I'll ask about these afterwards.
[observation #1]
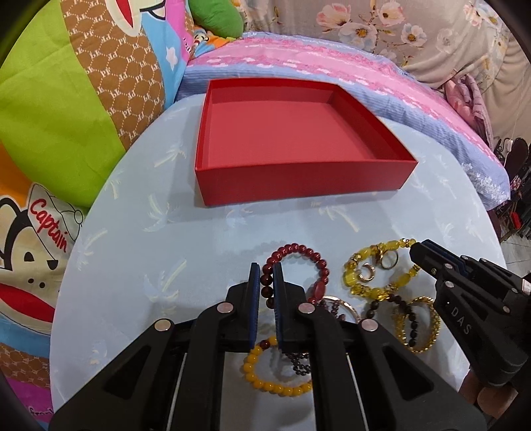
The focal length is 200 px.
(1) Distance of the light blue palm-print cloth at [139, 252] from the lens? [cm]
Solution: 15.9
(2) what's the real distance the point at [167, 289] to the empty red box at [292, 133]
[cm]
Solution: 25.1
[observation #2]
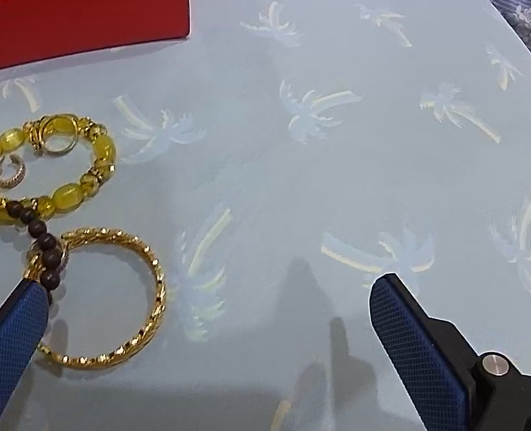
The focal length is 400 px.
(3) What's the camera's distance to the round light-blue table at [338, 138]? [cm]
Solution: 19.7
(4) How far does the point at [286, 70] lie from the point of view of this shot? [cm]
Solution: 22.1
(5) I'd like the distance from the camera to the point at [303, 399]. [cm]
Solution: 13.2
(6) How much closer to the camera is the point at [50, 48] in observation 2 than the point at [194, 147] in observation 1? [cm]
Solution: 4.1
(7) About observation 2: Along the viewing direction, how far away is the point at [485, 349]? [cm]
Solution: 14.6
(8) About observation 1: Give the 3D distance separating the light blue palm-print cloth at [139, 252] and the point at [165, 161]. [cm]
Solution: 12.3
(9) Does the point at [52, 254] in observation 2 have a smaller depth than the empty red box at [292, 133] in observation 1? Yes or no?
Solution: Yes.
